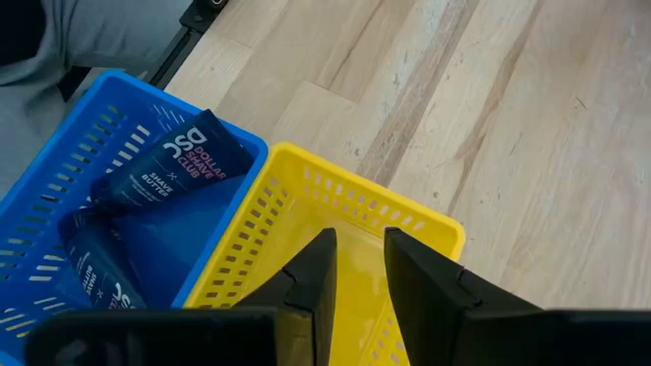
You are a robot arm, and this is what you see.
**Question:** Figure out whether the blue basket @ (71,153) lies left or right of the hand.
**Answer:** left

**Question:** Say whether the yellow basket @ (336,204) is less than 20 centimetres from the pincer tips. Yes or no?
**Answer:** yes

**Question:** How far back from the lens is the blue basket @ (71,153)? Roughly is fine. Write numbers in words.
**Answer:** nineteen centimetres

